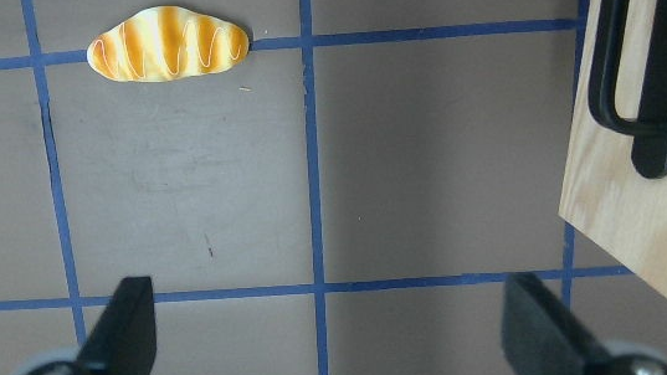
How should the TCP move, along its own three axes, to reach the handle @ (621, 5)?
The fingertips will meet the handle @ (621, 5) after a gripper-frame move of 14.6 centimetres to the right, 7.8 centimetres up and 14.2 centimetres forward.
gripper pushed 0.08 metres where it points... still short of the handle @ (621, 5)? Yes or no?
yes
